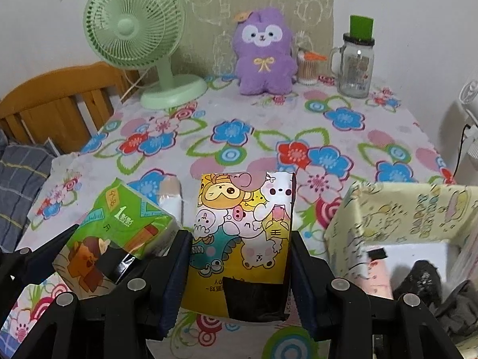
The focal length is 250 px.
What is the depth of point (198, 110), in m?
0.507
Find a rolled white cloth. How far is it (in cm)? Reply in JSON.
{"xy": [171, 196], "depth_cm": 30.6}
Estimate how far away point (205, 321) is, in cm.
20.7
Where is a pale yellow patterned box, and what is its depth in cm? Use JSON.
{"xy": [429, 217], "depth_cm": 18.9}
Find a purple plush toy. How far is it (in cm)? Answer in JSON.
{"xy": [265, 53], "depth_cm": 48.4}
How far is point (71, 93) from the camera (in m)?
0.683
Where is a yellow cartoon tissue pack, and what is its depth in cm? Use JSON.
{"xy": [244, 228], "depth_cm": 11.0}
